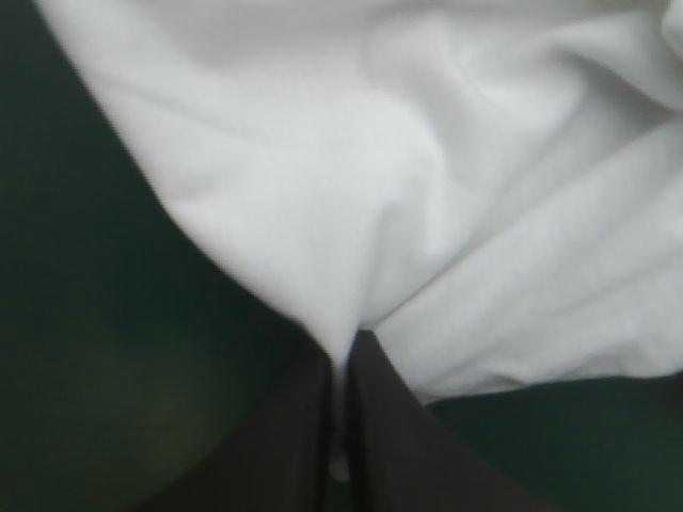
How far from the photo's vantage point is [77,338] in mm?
134

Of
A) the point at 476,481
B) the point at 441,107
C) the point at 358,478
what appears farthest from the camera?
the point at 441,107

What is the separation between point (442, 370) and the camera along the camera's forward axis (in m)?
0.13

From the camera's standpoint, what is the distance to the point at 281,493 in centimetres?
6.1

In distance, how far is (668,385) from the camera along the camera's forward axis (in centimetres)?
14.1

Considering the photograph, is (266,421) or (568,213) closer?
(266,421)

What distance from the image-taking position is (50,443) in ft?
0.44

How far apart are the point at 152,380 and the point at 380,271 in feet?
0.21

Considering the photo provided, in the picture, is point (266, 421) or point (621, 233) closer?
point (266, 421)

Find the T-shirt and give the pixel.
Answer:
(351, 212)

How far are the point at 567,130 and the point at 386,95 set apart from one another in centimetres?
4.6

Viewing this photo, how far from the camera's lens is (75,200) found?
0.431ft

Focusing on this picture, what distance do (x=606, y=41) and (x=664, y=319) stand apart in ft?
0.23

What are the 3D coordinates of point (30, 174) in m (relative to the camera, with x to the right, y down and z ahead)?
(-0.075, -0.014, 0.131)

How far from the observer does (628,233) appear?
135 mm

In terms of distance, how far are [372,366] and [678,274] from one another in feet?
0.30

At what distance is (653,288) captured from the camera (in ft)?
0.45

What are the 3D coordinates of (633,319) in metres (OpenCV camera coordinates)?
(0.075, 0.023, 0.135)
